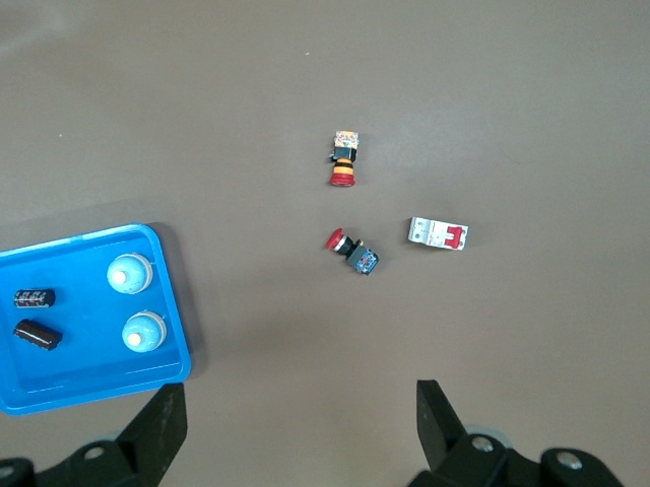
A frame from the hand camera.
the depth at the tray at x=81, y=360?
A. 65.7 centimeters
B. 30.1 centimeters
A. 65.7 centimeters
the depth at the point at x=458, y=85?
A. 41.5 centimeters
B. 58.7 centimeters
B. 58.7 centimeters
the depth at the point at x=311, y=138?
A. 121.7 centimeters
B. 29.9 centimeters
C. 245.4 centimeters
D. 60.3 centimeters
D. 60.3 centimeters
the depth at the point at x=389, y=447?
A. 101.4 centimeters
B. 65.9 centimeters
B. 65.9 centimeters
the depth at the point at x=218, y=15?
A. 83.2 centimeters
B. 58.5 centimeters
B. 58.5 centimeters
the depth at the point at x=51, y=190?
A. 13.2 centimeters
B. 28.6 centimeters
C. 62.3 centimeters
C. 62.3 centimeters
